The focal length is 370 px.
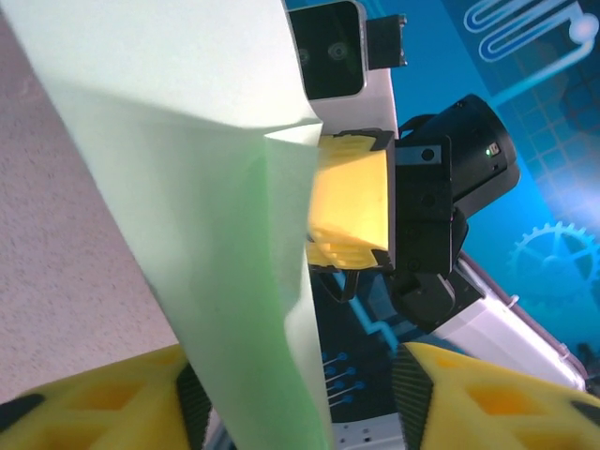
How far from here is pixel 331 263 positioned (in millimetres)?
152

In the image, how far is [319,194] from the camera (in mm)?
112

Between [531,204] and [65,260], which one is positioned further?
[531,204]

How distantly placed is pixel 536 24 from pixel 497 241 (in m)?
0.351

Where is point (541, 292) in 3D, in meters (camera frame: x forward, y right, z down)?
(0.668, 0.446, 0.125)

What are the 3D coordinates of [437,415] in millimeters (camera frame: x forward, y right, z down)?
(65, 25, 34)

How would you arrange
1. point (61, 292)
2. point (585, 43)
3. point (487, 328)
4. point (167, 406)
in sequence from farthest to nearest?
point (585, 43)
point (61, 292)
point (487, 328)
point (167, 406)

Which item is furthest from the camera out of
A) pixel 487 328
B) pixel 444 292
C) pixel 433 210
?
pixel 487 328

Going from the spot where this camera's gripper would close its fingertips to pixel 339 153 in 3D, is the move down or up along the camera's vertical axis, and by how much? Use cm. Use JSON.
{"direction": "up", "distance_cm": 6.0}

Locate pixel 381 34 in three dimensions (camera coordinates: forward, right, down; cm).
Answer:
(16.9, 3.8, -8.9)

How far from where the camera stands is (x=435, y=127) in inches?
9.52

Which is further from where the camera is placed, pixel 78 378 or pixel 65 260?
pixel 65 260

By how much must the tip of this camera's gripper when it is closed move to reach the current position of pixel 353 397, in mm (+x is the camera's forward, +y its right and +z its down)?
(661, 111, 324)

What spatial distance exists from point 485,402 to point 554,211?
68.2 centimetres

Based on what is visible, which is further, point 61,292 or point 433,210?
point 61,292

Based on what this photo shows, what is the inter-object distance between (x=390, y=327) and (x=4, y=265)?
60.5 cm

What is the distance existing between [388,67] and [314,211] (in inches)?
3.96

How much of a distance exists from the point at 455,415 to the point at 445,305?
9.02 inches

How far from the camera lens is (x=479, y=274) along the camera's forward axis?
12.97 inches

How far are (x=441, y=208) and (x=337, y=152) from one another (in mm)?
71

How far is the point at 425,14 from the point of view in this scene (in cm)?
58.7

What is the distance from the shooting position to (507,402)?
0.068 m

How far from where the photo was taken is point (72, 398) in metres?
0.063

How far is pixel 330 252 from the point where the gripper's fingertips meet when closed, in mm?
49

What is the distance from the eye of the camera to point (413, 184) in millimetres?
181

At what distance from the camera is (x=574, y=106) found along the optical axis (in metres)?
0.567

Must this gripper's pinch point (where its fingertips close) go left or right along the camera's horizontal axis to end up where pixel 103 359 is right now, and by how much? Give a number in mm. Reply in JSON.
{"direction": "left", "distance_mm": 230}
